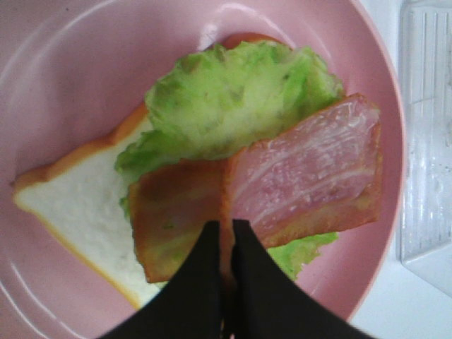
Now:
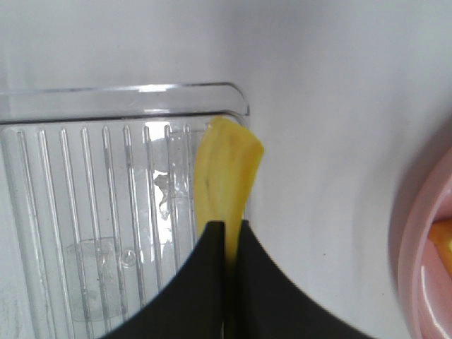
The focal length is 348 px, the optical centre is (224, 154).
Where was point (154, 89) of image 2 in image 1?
out of view
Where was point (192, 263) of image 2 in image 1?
on the gripper
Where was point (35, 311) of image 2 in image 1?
out of view
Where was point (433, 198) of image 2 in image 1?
out of view
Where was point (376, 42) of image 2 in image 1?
out of view
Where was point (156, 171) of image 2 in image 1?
out of view
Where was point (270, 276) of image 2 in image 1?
on the gripper
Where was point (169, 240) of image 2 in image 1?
out of view
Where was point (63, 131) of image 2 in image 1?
out of view
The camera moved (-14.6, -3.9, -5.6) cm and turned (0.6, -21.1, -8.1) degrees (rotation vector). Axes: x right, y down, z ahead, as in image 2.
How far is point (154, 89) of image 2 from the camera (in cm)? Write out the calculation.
In image 1: out of view, so can't triangulate
Depth by eye ~ 18.5 cm
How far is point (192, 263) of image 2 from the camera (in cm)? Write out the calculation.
In image 1: it moves with the camera, so can't triangulate
Depth by eye ~ 8.8 cm
